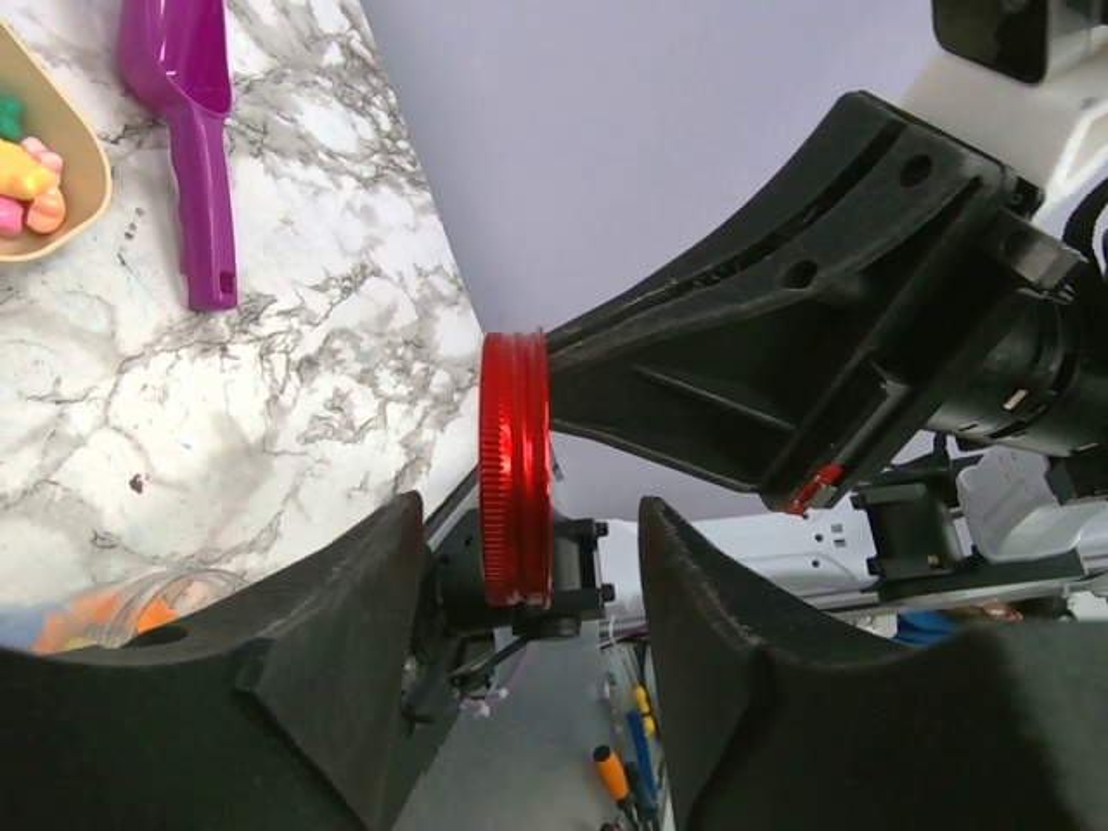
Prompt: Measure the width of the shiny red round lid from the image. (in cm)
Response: Looks like 1.4 cm.

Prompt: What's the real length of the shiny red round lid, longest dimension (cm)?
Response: Maybe 5.9 cm.

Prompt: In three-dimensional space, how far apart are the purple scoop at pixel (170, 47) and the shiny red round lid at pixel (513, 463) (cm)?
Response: Looks like 39.3 cm.

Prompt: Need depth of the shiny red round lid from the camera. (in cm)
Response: Its depth is about 13.7 cm.

